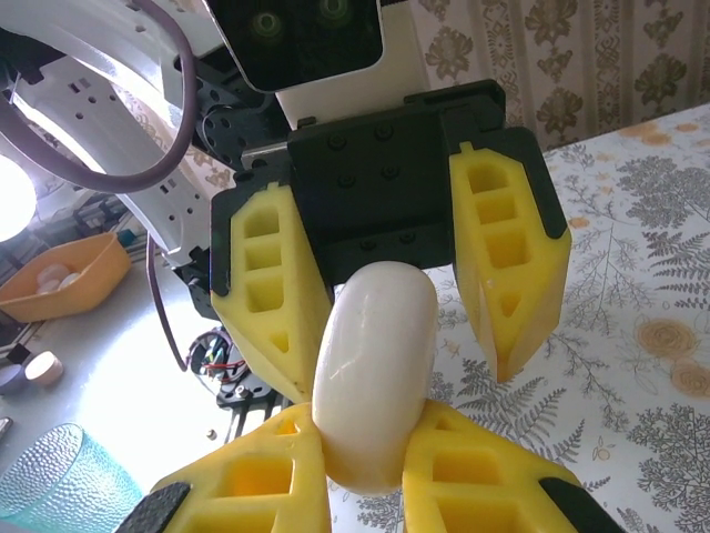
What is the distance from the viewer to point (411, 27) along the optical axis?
0.138 meters

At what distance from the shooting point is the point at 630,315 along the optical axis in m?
0.374

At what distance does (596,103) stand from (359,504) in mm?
653

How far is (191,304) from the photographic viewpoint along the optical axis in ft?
2.145

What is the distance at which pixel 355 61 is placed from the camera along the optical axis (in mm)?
123

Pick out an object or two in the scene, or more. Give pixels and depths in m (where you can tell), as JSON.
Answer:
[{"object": "purple cable", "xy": [189, 90]}, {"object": "case", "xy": [373, 372], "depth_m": 0.074}, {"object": "black carriage", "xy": [377, 189], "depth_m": 0.157}, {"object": "white housing", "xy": [344, 106], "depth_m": 0.156}, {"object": "dark glossy window", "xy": [294, 39]}]

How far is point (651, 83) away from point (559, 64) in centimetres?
14.5

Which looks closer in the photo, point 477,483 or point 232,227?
point 477,483

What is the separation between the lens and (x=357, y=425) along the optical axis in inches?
2.85

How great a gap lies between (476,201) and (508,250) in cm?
1.6

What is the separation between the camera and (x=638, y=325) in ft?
1.195

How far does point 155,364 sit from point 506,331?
1.855ft

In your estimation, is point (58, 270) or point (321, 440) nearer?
point (321, 440)

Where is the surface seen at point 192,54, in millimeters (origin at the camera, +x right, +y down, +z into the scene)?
(-93, -119, 242)

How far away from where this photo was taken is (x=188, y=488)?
62mm

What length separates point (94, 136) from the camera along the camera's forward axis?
1.154ft

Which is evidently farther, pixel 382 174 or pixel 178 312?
pixel 178 312

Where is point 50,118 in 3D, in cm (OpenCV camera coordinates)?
(-24.0, -11.5, 33.3)
